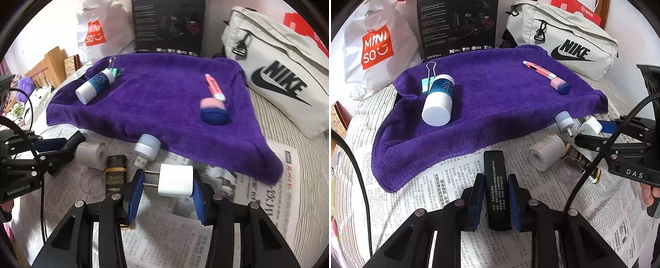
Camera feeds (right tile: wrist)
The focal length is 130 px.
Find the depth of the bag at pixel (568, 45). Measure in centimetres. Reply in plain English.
The z-distance from the camera to the bag at pixel (568, 45) is 25.5 centimetres.

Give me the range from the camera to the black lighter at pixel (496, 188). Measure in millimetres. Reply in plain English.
Measured from the camera, the black lighter at pixel (496, 188) is 108 millimetres away.

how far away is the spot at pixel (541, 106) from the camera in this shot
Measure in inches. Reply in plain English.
The spot at pixel (541, 106) is at a depth of 5.4 inches.

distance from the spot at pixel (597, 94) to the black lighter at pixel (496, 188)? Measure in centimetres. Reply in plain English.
distance from the spot at pixel (597, 94) to the black lighter at pixel (496, 188) is roughly 23.2 centimetres

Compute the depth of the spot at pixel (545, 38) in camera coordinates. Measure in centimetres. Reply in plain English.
The distance between the lens and the spot at pixel (545, 38) is 26.1 centimetres.

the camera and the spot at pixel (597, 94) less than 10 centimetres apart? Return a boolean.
False

